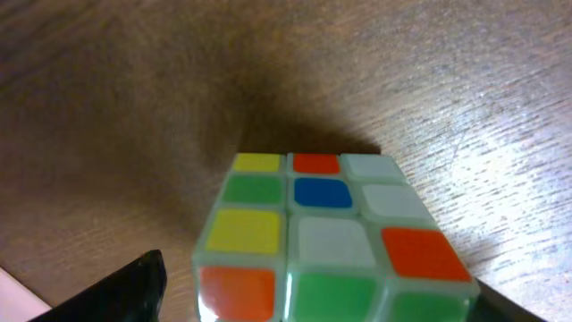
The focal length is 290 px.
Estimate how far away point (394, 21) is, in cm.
8.7
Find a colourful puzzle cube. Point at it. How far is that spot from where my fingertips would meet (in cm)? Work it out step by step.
Where the fingertips would meet: pixel (282, 266), depth ≈ 9.5 cm
Colourful puzzle cube: pixel (360, 264), depth ≈ 5.7 cm
Forward = object depth − fingertip depth = 5.7 − 9.5 = -3.8 cm
Right of the fingertips ≈ 1.5 cm
Down from the fingertips ≈ -1.4 cm
Distance = √(forward² + right² + down²) = √((-3.8)² + 1.5² + (-1.4)²) = 4.3 cm
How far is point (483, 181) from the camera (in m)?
0.111
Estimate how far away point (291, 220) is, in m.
0.068
